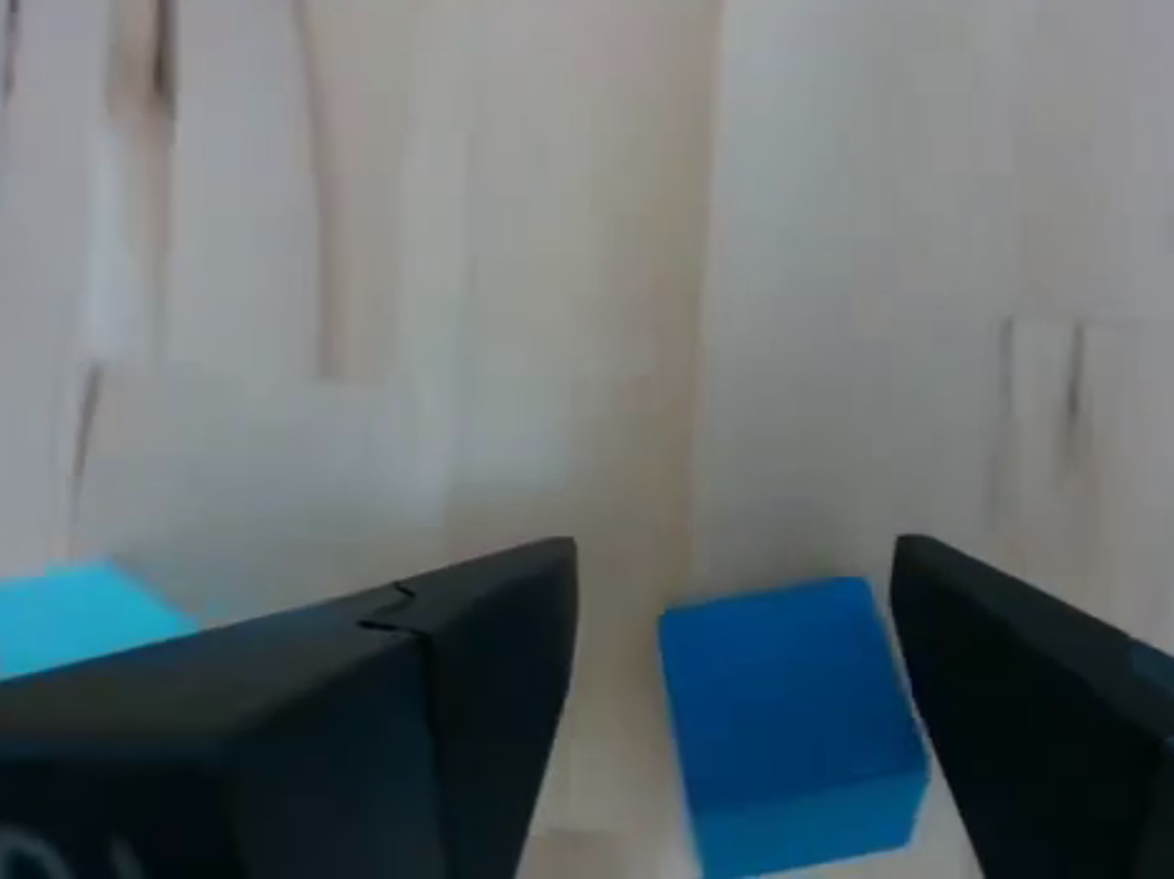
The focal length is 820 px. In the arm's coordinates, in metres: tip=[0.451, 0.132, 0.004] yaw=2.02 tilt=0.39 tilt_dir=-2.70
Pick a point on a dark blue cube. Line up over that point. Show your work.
Dark blue cube: pixel (789, 716)
Where the gripper would land: (729, 569)
Offset right in the picture ~ 0.006 m
Offset up in the picture ~ -0.016 m
Picture right, in the arm's axes = (cos(yaw), sin(yaw)) = (cos(2.02), sin(2.02)) = (-0.434, 0.901)
Picture up, in the arm's axes = (-sin(yaw), cos(yaw)) = (-0.901, -0.434)
Move = offset right * picture right + offset up * picture up = 0.006 * (-0.434, 0.901) + (-0.016) * (-0.901, -0.434) = (0.012, 0.012) m
Target = tip + move = (0.451, 0.132) + (0.012, 0.012) = (0.463, 0.144) m
Length of the move = sqrt(0.012**2 + 0.012**2) = 0.017 m
Lined up to begin with (within 0.02 m)? 0.017 < 0.02, so yes
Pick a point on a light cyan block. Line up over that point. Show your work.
Light cyan block: pixel (21, 633)
Where the gripper would land: (729, 569)
Offset right in the picture ~ -0.081 m
Offset up in the picture ~ -0.004 m
Picture right, in the arm's axes = (cos(yaw), sin(yaw)) = (cos(2.02), sin(2.02)) = (-0.434, 0.901)
Picture up, in the arm's axes = (-sin(yaw), cos(yaw)) = (-0.901, -0.434)
Move = offset right * picture right + offset up * picture up = -0.081 * (-0.434, 0.901) + (-0.004) * (-0.901, -0.434) = (0.039, -0.071) m
Target = tip + move = (0.451, 0.132) + (0.039, -0.071) = (0.490, 0.061) m
Length of the move = sqrt(0.039**2 + (-0.071)**2) = 0.081 m
Lined up to begin with (within 0.02 m)? 0.081 >= 0.02, so no
